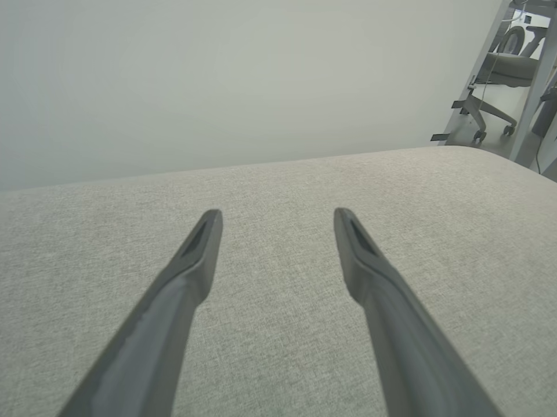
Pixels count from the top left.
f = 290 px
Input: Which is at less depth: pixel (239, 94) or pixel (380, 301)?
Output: pixel (380, 301)
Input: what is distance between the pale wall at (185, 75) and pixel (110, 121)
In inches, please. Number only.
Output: 6.1
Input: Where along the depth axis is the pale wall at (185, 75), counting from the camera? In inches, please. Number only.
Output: 18.3
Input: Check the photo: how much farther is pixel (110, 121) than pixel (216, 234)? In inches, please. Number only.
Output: 14.7
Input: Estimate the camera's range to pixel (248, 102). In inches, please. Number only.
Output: 21.0
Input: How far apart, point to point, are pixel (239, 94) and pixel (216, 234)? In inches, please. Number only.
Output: 18.9
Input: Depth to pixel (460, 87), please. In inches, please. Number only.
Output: 27.6
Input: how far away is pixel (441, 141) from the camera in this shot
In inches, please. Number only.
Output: 31.5
